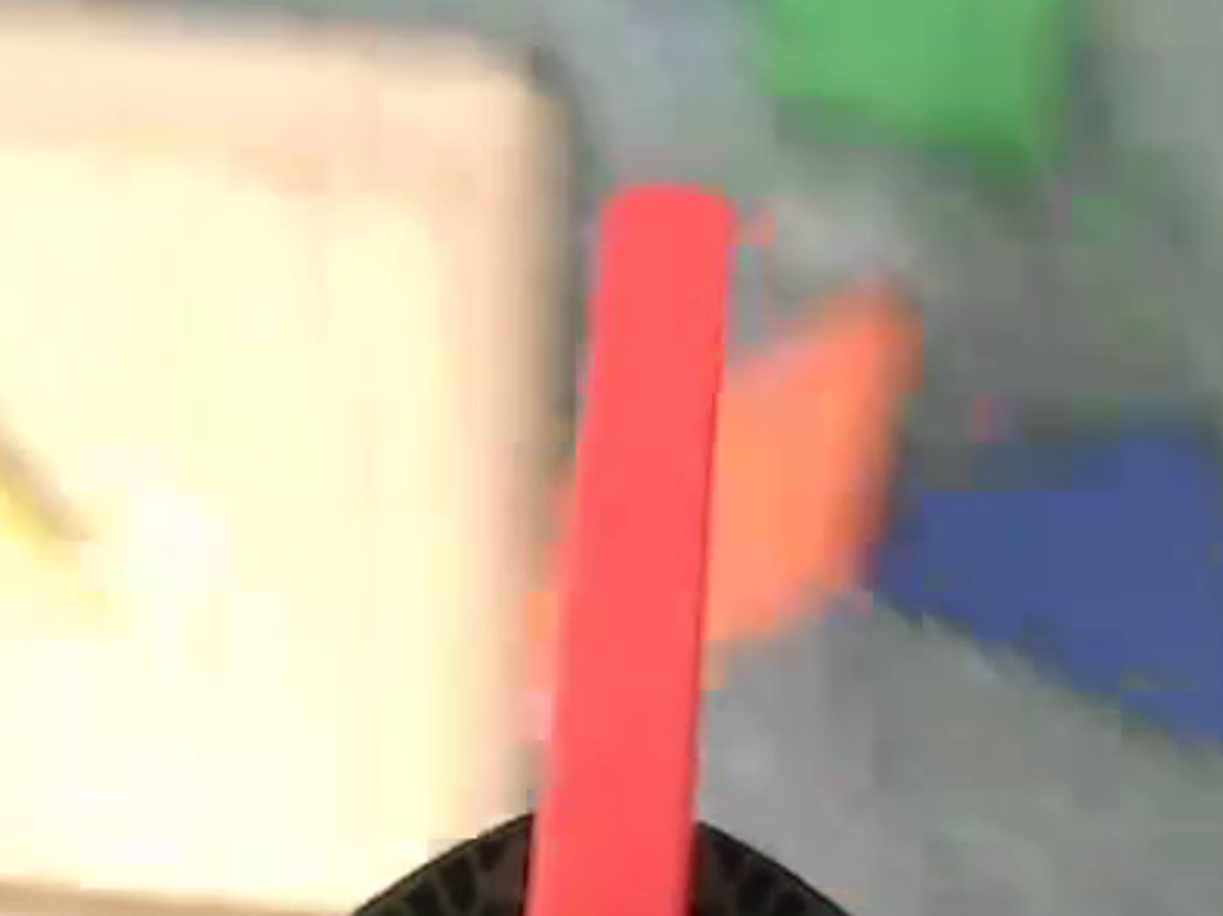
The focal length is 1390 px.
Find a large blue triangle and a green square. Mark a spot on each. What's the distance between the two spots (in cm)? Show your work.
Large blue triangle: at (1091, 555), depth ~ 18.0 cm
Green square: at (918, 13), depth ~ 16.2 cm
Difference in the image plane ~ 6.7 cm
Depth difference = 18.0 - 16.2 = 1.8 cm
Straight-line distance = sqrt(difference in the image plane**2 + depth difference**2) = sqrt(6.7**2 + 1.8**2) = 6.9 cm
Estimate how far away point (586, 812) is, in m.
0.107
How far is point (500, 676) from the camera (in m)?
0.183
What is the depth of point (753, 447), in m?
0.175
